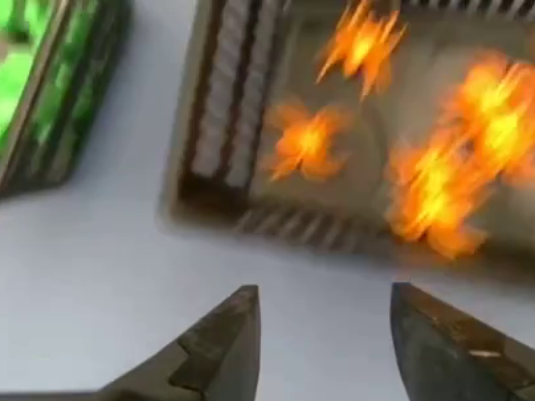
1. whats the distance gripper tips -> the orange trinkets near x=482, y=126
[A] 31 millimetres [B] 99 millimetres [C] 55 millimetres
B
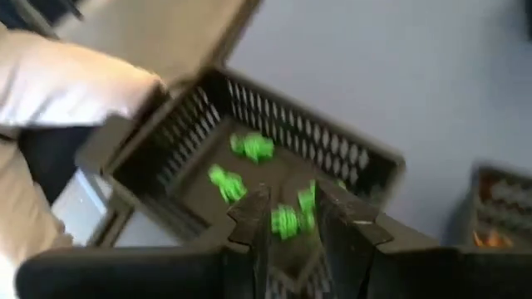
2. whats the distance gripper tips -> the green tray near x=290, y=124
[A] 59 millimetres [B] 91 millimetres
B
